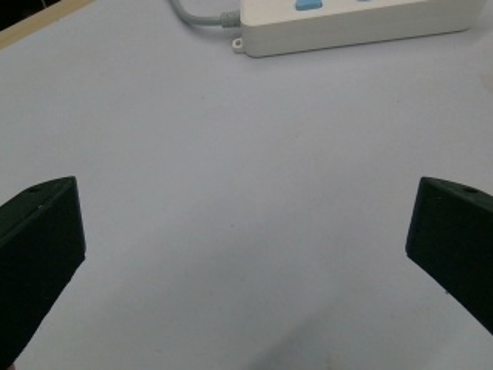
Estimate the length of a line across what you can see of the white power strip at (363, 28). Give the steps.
True size ≈ 15.8 cm
Edges: (242, 28), (467, 28)
Apparent size = 467 - 242 = 225 px
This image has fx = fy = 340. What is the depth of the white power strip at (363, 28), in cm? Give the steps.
Distance = focal length · true size / apparent size = 340 · 15.8 / 225 = 23.9 cm
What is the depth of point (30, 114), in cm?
27.6
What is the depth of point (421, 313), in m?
0.144
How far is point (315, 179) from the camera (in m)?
0.192
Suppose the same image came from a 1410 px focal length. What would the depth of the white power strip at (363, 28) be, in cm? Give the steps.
Distance = focal length · true size / apparent size = 1410 · 15.8 / 225 = 99.0 cm
